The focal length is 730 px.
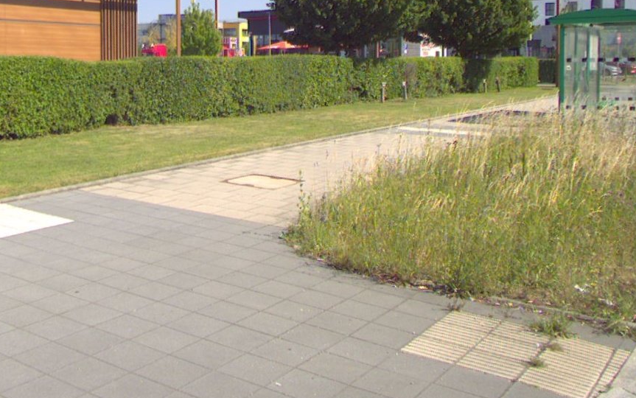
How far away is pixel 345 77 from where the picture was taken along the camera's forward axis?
2228cm

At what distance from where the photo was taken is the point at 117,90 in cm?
1400

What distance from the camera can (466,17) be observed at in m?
30.9

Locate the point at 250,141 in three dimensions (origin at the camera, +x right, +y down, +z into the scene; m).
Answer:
(-1.14, -0.93, 12.56)

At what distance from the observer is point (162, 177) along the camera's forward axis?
9.08m

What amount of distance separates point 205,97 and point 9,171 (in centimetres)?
779

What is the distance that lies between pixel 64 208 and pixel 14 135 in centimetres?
567

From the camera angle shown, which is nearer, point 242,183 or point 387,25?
point 242,183

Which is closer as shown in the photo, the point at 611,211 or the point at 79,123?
the point at 611,211

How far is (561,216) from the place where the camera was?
6.74 meters

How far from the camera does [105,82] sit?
44.7 ft

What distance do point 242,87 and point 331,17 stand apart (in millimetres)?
6146

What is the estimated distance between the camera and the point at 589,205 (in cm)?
650

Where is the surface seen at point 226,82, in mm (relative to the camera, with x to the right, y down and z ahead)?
(-2099, -2582, 16897)

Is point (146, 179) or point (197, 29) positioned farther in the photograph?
point (197, 29)

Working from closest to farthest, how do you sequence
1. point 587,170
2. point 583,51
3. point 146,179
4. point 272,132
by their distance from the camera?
point 587,170 → point 146,179 → point 272,132 → point 583,51

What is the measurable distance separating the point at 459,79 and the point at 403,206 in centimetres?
2485

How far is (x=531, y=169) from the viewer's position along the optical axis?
27.8 ft

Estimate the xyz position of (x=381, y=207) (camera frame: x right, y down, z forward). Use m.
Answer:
(0.53, 0.06, 6.75)

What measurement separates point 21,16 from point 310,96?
326 inches

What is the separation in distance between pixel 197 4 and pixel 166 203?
40746mm

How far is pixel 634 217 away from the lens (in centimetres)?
693

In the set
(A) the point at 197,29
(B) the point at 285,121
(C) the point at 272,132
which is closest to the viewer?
(C) the point at 272,132
